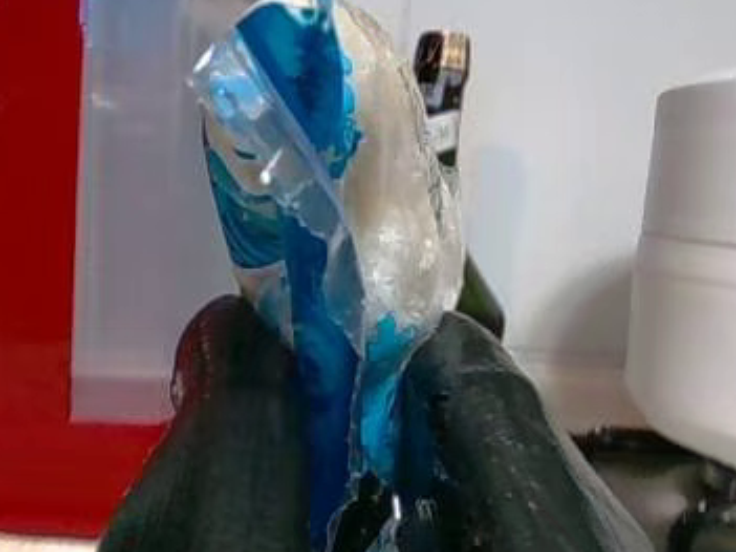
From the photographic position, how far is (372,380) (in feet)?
0.259

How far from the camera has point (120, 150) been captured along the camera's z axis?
12.97 inches

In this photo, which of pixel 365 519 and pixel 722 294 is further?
pixel 722 294

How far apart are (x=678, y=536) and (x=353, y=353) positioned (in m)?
0.380

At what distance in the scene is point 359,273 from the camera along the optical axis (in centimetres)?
7.7

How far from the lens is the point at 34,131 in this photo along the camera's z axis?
1.057 ft

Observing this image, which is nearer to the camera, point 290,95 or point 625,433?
point 290,95

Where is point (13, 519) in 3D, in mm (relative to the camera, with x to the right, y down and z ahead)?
(-147, 101, 339)

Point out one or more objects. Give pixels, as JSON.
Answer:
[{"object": "crinkled blue-and-clear plastic packet", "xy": [330, 171]}]

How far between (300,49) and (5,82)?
0.287 metres

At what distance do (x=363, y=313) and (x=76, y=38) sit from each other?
283mm

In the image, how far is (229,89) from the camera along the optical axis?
73 millimetres

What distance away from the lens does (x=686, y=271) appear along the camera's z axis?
0.406 m

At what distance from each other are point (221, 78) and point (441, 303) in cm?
3.1

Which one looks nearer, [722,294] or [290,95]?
[290,95]

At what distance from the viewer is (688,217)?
403 millimetres

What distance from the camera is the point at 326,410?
0.258 ft

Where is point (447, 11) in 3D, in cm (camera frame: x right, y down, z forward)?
(5.5, -18.4, 59.7)
